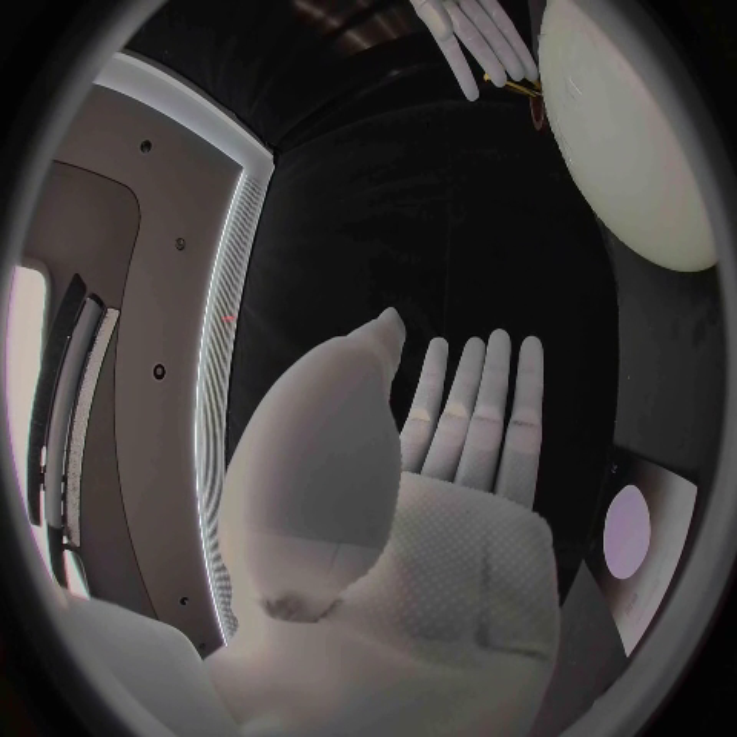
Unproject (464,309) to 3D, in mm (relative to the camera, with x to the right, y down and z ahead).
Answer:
(270, -135, 555)

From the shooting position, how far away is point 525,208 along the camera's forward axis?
17.95 inches

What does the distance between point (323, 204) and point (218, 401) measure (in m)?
1.218

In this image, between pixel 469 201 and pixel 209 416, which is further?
pixel 209 416

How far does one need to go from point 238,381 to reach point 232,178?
1124mm

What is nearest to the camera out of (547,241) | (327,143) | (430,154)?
(547,241)

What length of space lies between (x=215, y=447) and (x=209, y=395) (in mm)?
312

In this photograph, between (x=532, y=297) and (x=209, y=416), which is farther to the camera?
(x=209, y=416)

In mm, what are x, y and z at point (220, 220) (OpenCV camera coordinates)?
(-1010, -793, 1055)

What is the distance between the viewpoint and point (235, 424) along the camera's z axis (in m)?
1.244

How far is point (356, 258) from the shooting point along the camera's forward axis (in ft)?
2.541

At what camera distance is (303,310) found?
94.0 centimetres

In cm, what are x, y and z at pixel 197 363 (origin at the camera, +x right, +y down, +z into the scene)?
(-113.7, -2.4, 108.8)

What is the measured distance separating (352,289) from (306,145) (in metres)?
1.024

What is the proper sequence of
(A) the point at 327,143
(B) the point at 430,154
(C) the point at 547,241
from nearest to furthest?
(C) the point at 547,241 < (B) the point at 430,154 < (A) the point at 327,143

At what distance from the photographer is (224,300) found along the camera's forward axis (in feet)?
3.920

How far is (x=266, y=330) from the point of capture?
1100 millimetres

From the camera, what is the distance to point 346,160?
0.848 metres

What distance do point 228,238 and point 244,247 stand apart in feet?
0.452

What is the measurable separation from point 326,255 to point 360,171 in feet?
1.183

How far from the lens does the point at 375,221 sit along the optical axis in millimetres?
736

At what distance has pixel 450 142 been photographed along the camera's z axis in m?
0.583

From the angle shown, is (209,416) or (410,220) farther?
(209,416)
